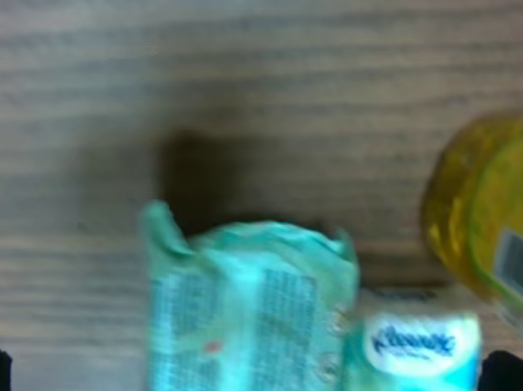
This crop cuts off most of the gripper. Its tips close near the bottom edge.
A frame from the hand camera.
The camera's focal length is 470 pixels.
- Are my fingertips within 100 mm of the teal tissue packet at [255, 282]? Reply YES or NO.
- YES
